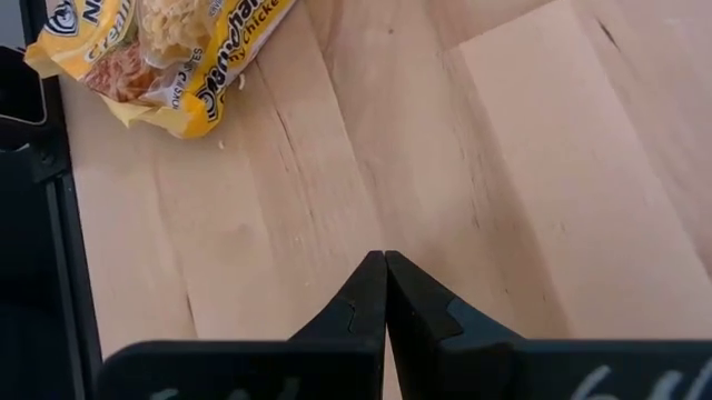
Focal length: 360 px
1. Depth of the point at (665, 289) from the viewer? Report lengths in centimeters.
~11.1 centimeters.
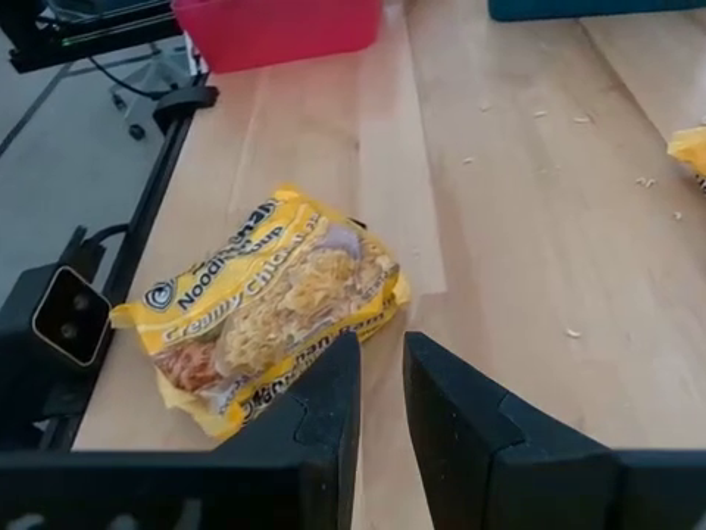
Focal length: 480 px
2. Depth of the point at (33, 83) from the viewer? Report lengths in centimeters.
~273.7 centimeters.
